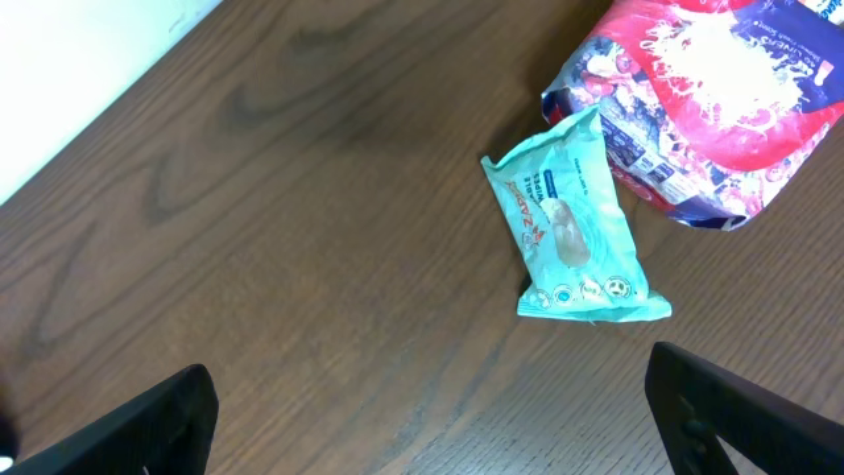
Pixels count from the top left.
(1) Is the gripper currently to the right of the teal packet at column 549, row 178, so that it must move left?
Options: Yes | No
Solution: No
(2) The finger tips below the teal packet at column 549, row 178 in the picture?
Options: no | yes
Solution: yes
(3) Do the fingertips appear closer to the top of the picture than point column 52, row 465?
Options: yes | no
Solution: yes
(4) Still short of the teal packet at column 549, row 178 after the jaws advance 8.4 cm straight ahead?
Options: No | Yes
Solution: Yes
